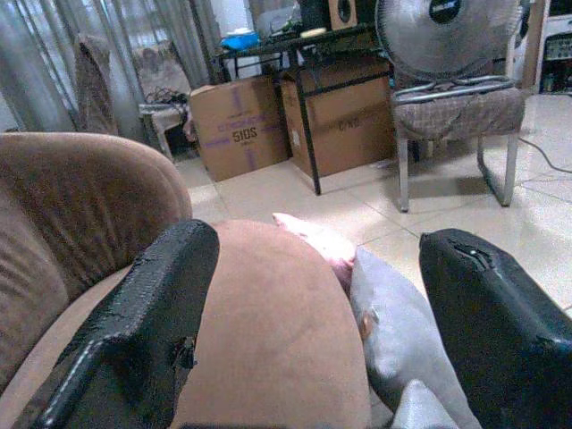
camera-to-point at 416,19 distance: 121 cm.
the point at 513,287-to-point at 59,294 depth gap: 59 cm.
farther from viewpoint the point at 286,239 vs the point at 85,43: The point at 85,43.
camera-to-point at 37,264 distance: 64 cm.
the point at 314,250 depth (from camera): 68 cm.
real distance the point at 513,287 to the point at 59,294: 76 cm.
